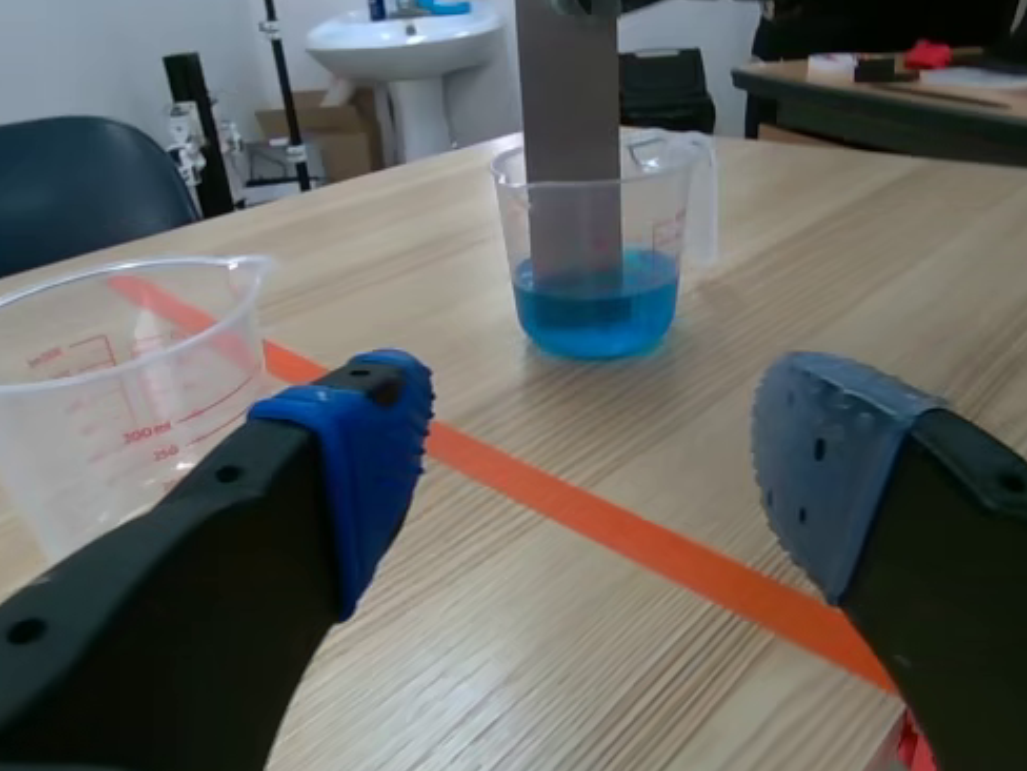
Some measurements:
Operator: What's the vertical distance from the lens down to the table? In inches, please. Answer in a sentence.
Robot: The camera is 6.6 in above the table.
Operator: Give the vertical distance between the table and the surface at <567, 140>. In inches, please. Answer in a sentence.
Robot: Measured up from the table, the surface at <567, 140> is at 4.0 in.
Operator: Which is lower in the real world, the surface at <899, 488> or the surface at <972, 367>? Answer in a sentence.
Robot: The one that's lower is the surface at <972, 367>.
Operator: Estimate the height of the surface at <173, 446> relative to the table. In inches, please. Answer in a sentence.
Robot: Relative to the table, the height of the surface at <173, 446> is 2.2 in.
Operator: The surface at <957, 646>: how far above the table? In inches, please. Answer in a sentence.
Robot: Measured up from the table, the surface at <957, 646> is at 3.7 in.
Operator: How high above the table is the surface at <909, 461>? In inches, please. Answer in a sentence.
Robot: Measured up from the table, the surface at <909, 461> is at 4.3 in.
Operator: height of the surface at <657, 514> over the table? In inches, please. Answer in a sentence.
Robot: The surface at <657, 514> is 0.0 in above the table.
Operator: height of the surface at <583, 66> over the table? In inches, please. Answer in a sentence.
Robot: The surface at <583, 66> is 5.1 in above the table.
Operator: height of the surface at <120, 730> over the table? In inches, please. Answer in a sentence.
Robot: Measured up from the table, the surface at <120, 730> is at 4.3 in.
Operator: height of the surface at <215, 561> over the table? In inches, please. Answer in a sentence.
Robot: Measured up from the table, the surface at <215, 561> is at 4.5 in.
